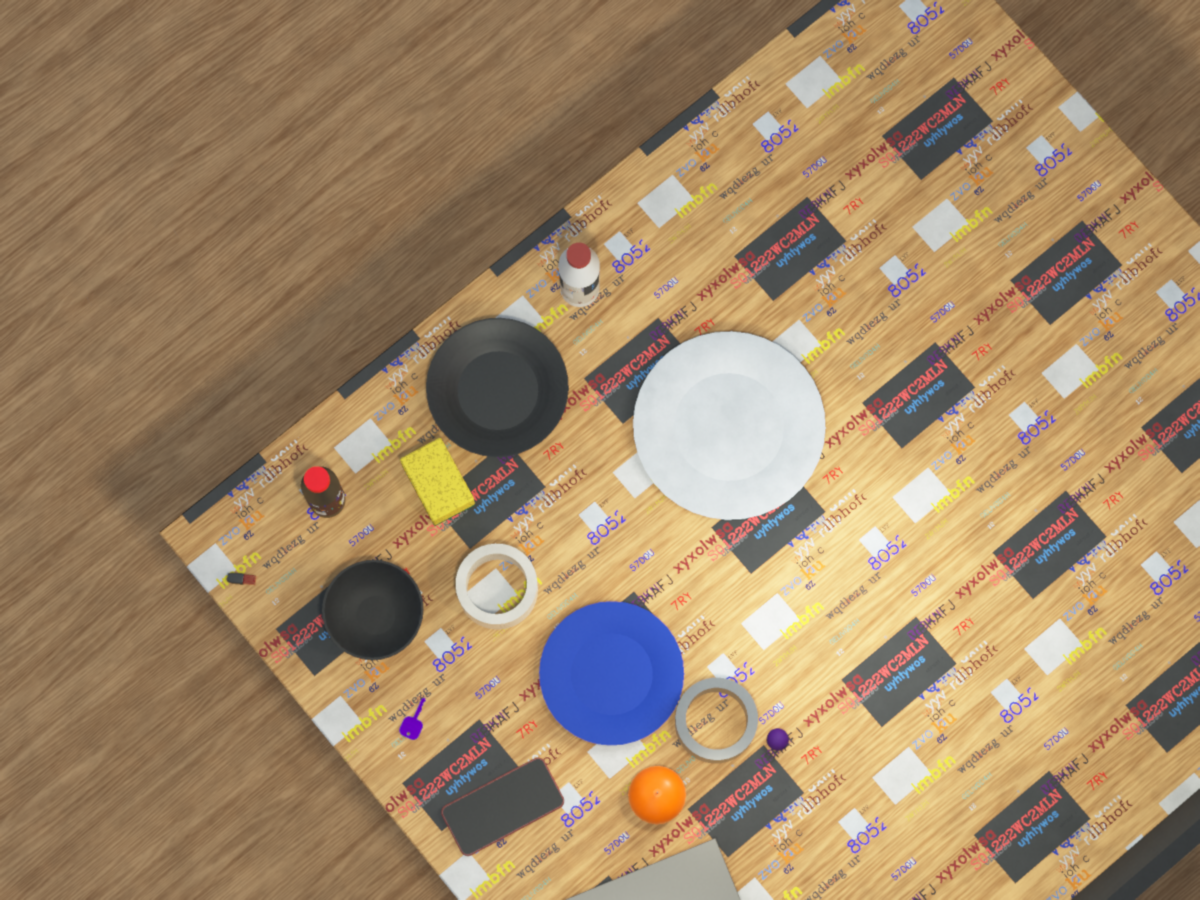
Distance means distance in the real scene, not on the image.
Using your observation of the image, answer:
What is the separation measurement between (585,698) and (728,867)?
10.69 inches

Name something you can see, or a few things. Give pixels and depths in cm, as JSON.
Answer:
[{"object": "phone", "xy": [502, 806], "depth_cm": 364.8}, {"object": "plate", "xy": [497, 387], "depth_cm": 375.6}]

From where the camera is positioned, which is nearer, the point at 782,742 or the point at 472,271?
the point at 782,742

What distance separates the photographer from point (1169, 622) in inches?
145.67

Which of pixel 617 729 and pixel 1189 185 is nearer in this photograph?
pixel 617 729

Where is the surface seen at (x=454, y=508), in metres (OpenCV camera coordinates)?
(-0.181, 0.073, 3.689)

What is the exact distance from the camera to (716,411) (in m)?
3.749

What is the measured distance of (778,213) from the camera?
3805 millimetres

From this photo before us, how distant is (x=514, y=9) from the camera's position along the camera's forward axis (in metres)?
4.604

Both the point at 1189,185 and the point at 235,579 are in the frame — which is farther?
the point at 1189,185

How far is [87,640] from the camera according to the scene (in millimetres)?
4411

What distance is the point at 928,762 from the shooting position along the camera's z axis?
3.666 m

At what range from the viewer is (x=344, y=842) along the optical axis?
4.352m

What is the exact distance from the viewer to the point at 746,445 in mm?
3741

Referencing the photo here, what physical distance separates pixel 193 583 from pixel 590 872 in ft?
3.400

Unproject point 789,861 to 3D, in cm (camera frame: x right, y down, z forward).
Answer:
(23.2, 50.4, 364.2)

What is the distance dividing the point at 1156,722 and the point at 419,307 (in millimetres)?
1389

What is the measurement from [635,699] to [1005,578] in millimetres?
487
